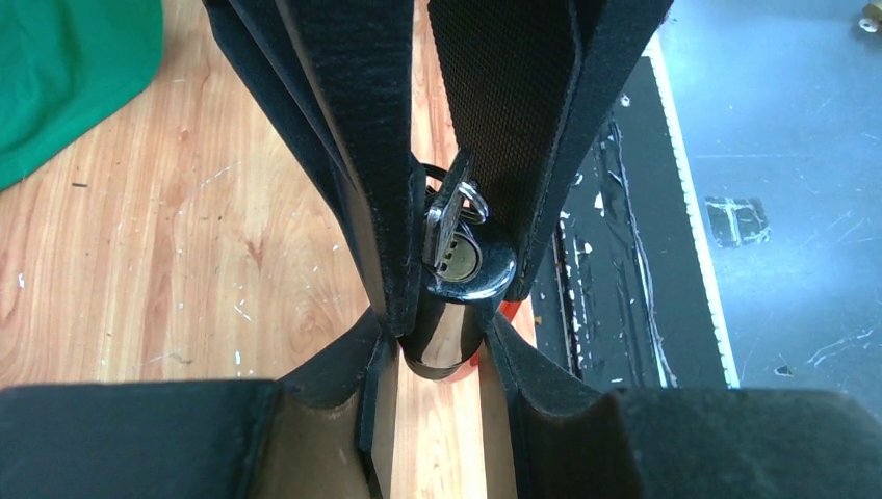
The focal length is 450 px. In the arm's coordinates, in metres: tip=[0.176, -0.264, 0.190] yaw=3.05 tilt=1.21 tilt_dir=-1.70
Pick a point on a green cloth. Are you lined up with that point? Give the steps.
Green cloth: at (81, 46)
Going straight down, the gripper lands at: (446, 309)
Offset right in the picture ≈ -0.264 m
Offset up in the picture ≈ 0.217 m
Picture right, in the arm's axes = (cos(yaw), sin(yaw)) = (cos(3.05), sin(3.05)) = (-0.996, 0.091)
Picture up, in the arm's axes = (-sin(yaw), cos(yaw)) = (-0.091, -0.996)
Move = offset right × picture right + offset up × picture up = -0.264 × (-0.996, 0.091) + 0.217 × (-0.091, -0.996) = (0.243, -0.240) m
Target = tip + move = (0.176, -0.264) + (0.243, -0.240) = (0.419, -0.504) m
Length of the move = √(0.243² + (-0.240)²) = 0.342 m
Lined up (within 0.02 m)? 0.342 ≥ 0.02, so no
